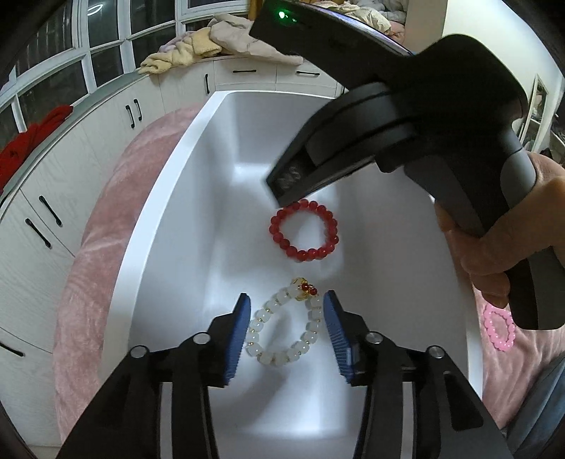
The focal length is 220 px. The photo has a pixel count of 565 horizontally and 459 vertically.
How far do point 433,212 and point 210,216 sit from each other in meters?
0.171

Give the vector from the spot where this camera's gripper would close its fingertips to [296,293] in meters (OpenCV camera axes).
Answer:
(0.010, 0.008, 0.050)

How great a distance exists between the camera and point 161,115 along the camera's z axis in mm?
1003

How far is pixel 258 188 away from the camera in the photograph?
0.240 m

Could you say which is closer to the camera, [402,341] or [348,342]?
[348,342]

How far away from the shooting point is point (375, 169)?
0.195 meters

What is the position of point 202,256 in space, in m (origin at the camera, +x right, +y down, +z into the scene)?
(-0.065, 0.010, 0.163)

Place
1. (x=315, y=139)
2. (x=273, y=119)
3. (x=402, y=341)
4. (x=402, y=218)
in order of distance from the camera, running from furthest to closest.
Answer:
(x=273, y=119)
(x=402, y=218)
(x=402, y=341)
(x=315, y=139)

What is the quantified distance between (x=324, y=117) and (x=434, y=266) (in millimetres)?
110

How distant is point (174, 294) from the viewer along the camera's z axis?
0.113m

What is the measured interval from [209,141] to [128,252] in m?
0.109

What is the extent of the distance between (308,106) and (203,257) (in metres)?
0.173

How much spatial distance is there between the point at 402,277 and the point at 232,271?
0.141 meters

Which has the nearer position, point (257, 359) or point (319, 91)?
point (257, 359)

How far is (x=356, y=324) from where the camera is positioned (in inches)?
3.43

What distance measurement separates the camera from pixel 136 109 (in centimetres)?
74.3

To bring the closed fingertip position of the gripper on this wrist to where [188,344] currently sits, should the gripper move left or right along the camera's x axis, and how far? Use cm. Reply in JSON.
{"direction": "left", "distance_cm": 3.7}

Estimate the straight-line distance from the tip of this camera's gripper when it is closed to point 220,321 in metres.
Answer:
0.050

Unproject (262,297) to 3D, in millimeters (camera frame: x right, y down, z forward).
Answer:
(-19, 45, 178)

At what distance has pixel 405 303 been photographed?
0.439 feet

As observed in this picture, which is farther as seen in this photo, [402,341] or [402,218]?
[402,218]

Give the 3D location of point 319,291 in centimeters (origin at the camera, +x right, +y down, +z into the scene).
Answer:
(3.0, 4.2, 18.4)

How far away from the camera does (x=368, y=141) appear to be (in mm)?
53

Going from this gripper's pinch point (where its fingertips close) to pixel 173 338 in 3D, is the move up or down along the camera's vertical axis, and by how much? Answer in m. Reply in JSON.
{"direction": "down", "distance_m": 0.022}

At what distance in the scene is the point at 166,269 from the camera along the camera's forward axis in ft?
0.340

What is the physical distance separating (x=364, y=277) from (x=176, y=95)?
141.7cm

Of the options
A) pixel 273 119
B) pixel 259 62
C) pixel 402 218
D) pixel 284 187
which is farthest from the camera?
pixel 259 62
